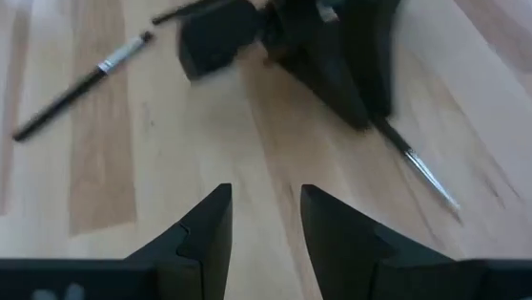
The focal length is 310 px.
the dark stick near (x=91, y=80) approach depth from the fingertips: 0.144 meters
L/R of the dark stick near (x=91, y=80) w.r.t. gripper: Left
